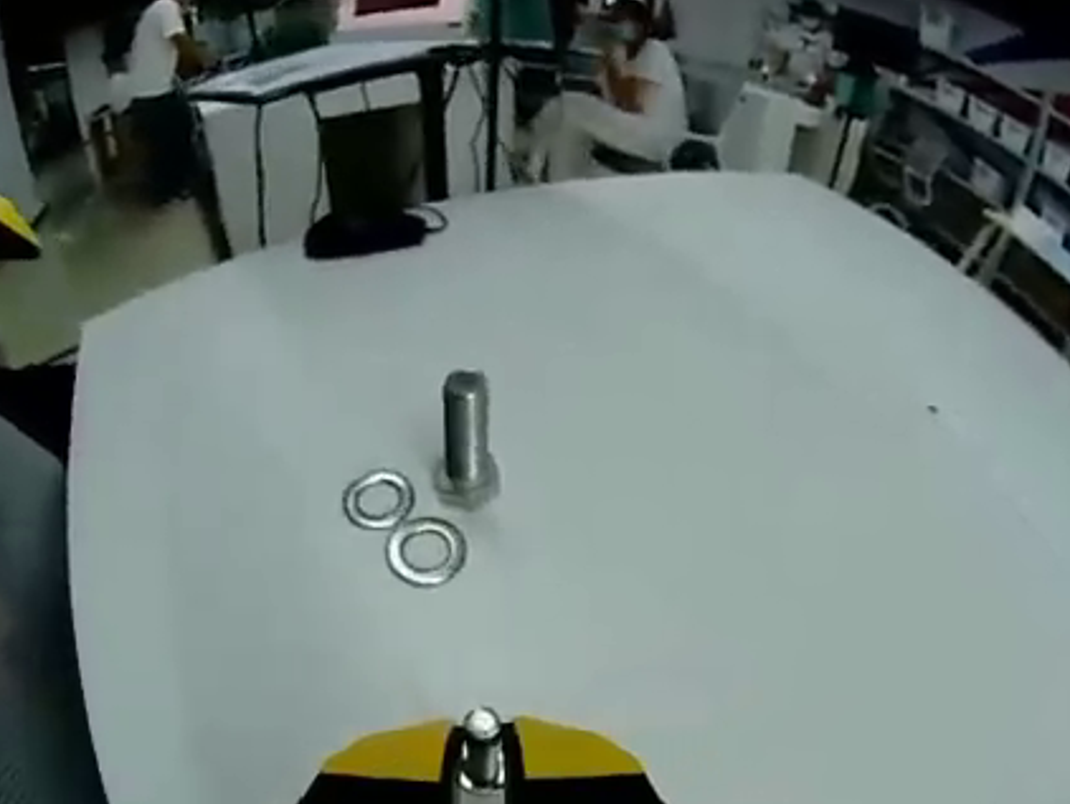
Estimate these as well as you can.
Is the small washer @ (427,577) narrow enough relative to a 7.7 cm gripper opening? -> Yes
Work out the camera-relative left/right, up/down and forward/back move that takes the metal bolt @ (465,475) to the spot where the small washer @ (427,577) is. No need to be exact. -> Left by 2 cm, down by 5 cm and back by 1 cm
